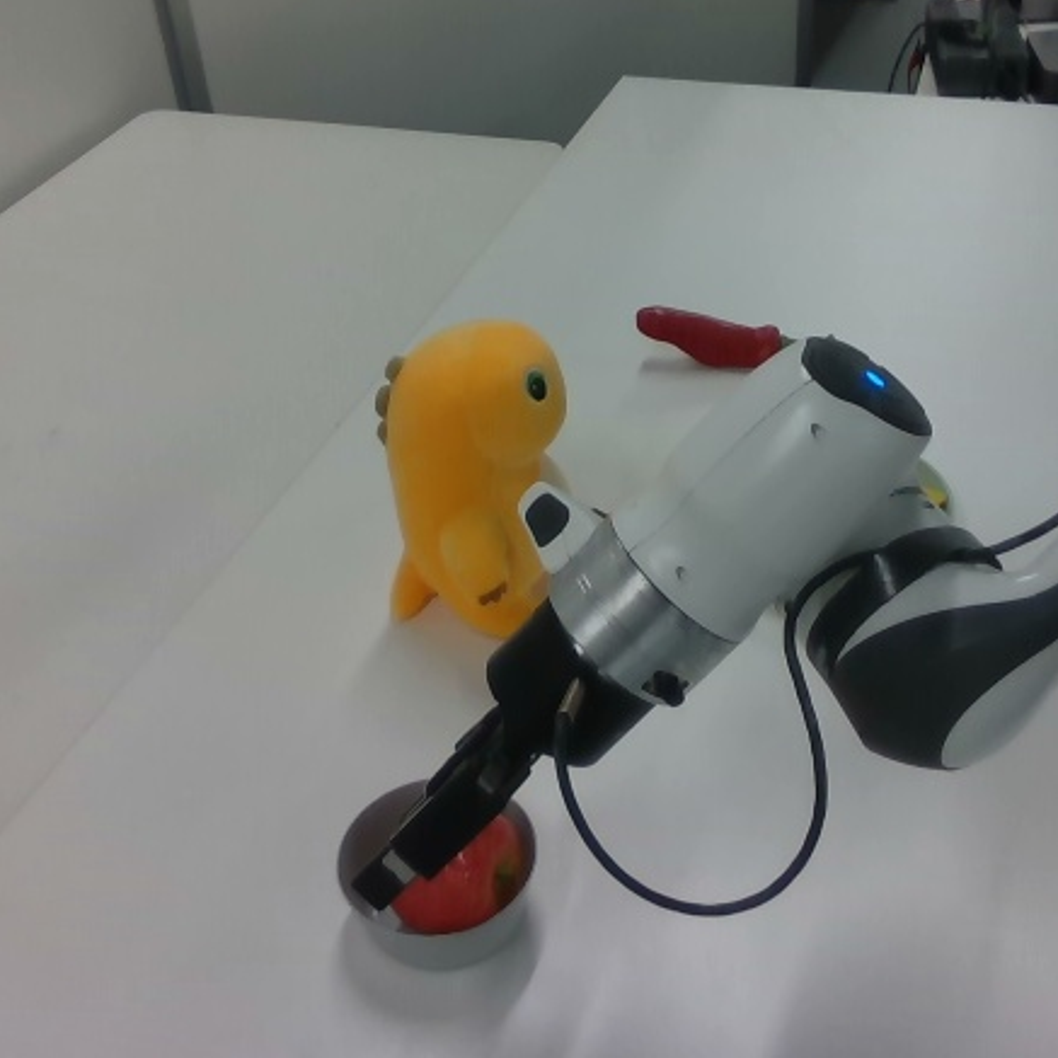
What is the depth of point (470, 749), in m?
0.716
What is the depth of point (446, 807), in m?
0.673
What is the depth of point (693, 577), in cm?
65.4
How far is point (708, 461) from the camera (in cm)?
65.1
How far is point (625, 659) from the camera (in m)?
0.667
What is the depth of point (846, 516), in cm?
64.6
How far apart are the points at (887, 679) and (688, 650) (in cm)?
9.0
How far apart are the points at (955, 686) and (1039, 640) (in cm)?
4.4
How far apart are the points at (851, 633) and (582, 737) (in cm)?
13.4
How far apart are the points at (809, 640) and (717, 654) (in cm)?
6.3
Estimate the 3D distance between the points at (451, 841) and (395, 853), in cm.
2.9
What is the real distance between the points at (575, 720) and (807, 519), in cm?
14.5
